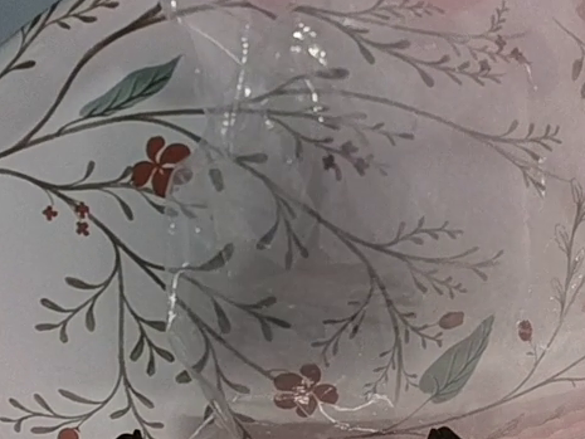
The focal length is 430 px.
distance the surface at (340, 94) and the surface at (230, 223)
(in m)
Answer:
0.044 m
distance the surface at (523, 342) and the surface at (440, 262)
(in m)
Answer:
0.047 m
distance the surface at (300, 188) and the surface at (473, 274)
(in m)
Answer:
0.059 m
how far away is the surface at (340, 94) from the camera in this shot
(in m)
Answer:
0.110 m
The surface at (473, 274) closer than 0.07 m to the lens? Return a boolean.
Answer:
false
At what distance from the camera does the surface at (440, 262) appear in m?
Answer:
0.119 m
